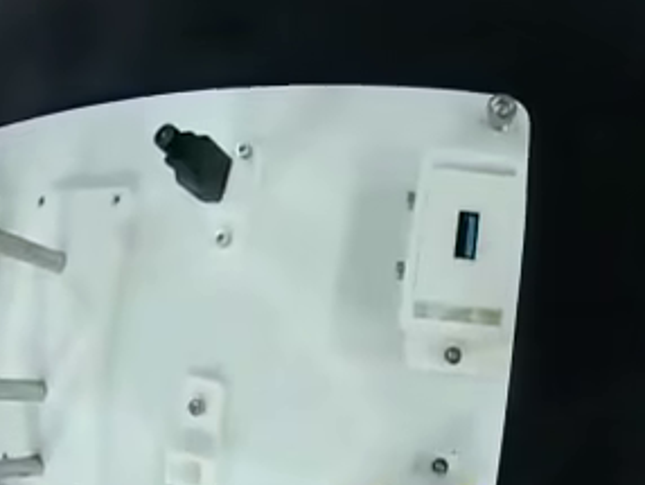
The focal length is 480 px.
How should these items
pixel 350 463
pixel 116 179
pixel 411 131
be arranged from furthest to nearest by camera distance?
1. pixel 116 179
2. pixel 411 131
3. pixel 350 463

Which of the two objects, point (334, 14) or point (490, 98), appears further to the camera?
point (334, 14)

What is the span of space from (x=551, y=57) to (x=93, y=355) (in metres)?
0.195

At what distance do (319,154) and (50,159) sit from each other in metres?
0.139

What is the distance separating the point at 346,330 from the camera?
0.133 meters

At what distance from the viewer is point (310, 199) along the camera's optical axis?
0.149m

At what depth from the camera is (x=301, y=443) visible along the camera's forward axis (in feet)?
0.418

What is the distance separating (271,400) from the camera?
0.134 meters

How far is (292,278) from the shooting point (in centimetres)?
14.3

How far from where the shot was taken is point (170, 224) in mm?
163

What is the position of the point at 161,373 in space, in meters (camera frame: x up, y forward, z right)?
(-0.040, 0.148, -0.055)

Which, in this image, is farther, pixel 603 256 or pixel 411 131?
pixel 411 131

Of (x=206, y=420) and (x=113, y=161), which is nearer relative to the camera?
(x=206, y=420)

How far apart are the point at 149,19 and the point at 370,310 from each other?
194 mm

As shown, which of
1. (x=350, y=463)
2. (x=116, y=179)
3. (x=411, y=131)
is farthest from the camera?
(x=116, y=179)

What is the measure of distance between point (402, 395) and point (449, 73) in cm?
11.0

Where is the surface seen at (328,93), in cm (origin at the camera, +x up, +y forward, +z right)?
(5.2, 16.1, 0.0)

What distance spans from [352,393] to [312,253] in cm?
4.3

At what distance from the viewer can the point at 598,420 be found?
111 mm

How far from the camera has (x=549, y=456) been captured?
11.2 cm

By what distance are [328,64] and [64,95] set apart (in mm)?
150

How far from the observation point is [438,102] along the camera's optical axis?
0.148 meters

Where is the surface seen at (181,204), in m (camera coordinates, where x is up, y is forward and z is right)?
(0.015, 0.164, -0.050)
